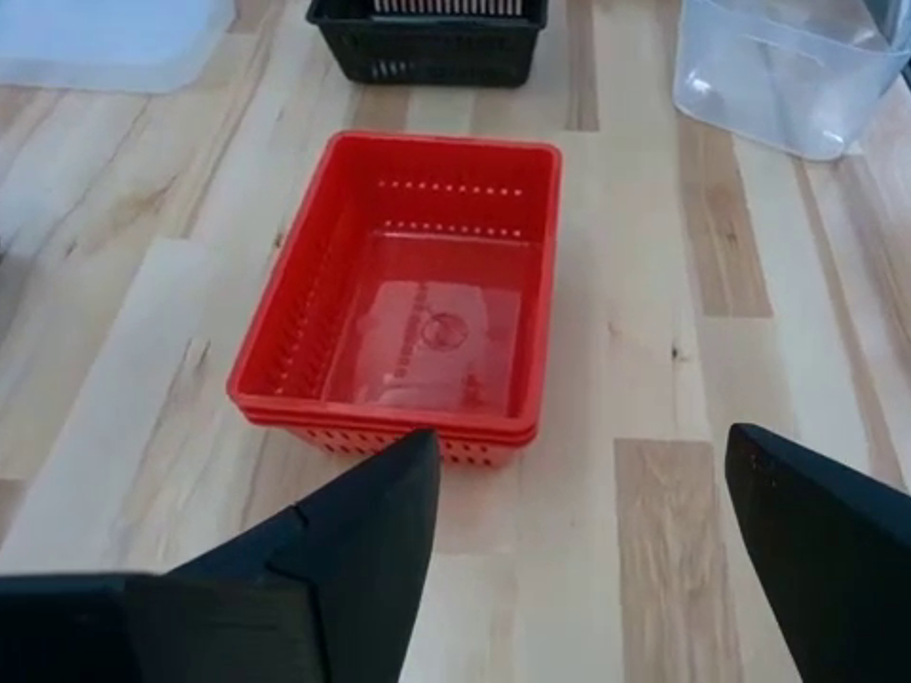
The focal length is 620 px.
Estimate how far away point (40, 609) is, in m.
0.036
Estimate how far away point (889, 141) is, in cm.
42.1
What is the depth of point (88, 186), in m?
0.382
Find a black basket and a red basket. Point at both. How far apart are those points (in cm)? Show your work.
Black basket: pixel (403, 40), depth: about 40.9 cm
Red basket: pixel (395, 344), depth: about 31.3 cm
Difference across the image: about 20.4 cm
Depth difference = 40.9 - 31.3 = 9.6 cm
Straight-line distance = sqrt(difference across the image^2 + depth difference^2) = sqrt(20.4^2 + 9.6^2) = 22.5 cm
